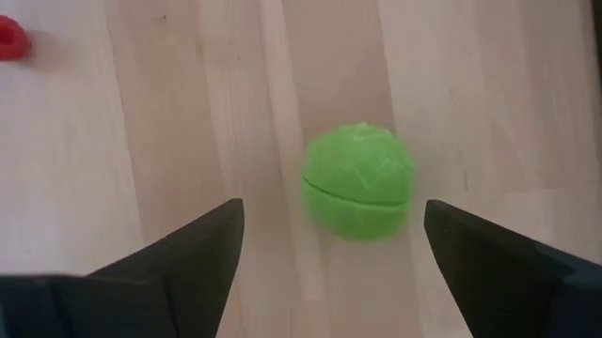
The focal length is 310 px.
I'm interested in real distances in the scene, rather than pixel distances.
The vector from the spot at pixel [457, 144] to the spot at pixel [425, 312] has a length of 8.8 centimeters.
The distance from the camera to the spot at pixel [307, 222] is 15.8 centimeters.
Comparing the spot at pixel [446, 210] and the spot at pixel [263, 114], the more distant object is the spot at pixel [263, 114].
The camera sees the spot at pixel [425, 312] at a depth of 15.4 centimeters.
